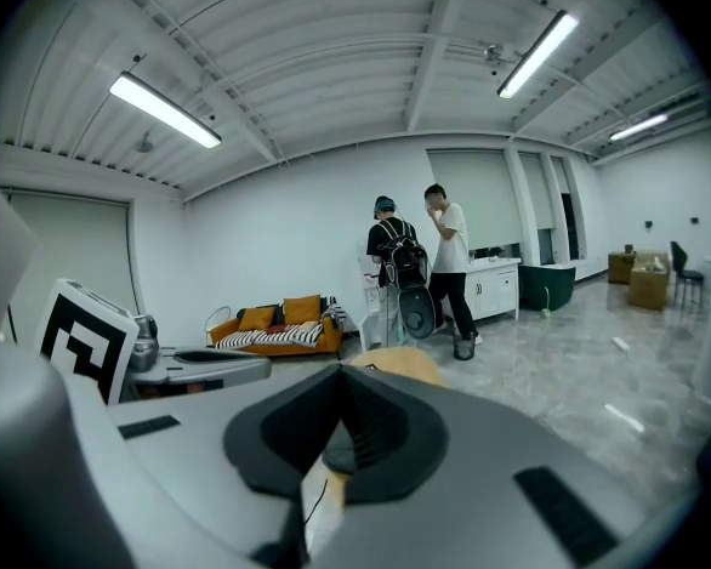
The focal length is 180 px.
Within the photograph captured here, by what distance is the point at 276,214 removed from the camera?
2.288 meters

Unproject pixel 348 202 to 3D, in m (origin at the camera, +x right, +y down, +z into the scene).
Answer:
(-0.081, -1.082, 2.265)

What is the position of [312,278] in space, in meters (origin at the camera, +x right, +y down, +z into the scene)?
(-0.574, -0.080, 2.386)

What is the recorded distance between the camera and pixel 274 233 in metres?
2.318

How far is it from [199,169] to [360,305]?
3073 mm

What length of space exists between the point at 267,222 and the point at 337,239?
1029mm

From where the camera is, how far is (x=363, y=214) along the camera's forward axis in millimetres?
2281

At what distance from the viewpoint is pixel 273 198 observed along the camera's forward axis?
7.427 ft

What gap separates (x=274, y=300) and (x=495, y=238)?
136.22 inches

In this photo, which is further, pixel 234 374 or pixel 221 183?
pixel 221 183

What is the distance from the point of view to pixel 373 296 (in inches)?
83.09

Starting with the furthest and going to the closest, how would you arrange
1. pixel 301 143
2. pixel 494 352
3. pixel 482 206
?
pixel 482 206 > pixel 301 143 > pixel 494 352

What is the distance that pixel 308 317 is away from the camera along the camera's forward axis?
7.222ft

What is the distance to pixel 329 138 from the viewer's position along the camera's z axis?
202.4 cm

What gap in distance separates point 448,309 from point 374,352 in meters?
1.417

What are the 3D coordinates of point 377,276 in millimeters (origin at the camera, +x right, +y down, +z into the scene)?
(261, -98, 2114)

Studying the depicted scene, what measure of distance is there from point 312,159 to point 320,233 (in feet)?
3.569

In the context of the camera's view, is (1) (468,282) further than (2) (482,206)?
No

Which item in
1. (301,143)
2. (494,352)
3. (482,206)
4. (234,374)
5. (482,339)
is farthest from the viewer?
(482,206)

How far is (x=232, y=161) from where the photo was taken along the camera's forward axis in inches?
79.19

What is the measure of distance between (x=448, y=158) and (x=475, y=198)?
28.72 inches

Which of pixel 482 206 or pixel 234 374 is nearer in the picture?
pixel 234 374

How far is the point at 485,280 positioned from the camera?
1.896m
